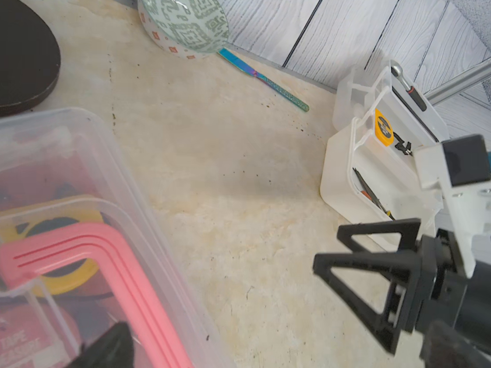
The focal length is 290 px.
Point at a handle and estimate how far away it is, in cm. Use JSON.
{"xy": [282, 91], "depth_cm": 52.2}
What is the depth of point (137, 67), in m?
0.35
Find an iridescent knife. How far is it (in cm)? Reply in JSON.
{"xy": [232, 57], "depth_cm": 46.4}
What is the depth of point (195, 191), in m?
0.35
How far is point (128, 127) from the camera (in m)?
0.32
